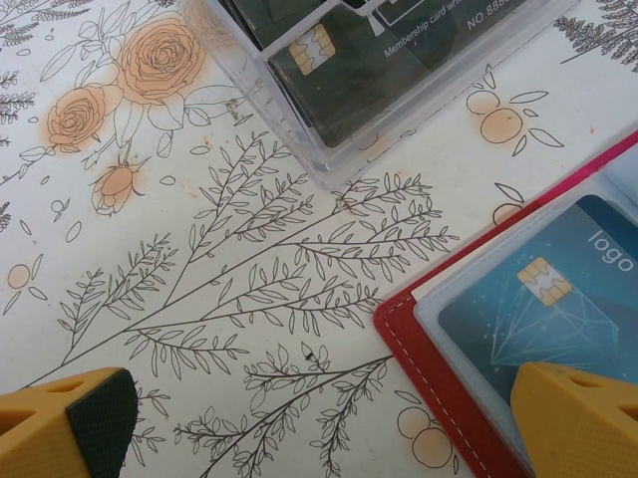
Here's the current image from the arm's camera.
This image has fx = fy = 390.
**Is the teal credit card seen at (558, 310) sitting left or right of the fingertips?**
Right for the teal credit card seen at (558, 310).

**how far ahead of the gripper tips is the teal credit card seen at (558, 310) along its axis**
0.012 m from the fingertips.

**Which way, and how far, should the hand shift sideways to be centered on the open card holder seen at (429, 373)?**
For the open card holder seen at (429, 373): 0.029 m right.

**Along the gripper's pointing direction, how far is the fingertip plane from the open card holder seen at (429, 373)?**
Approx. 0.011 m.

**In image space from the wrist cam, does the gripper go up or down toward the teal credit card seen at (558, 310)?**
Up, in its own frame.

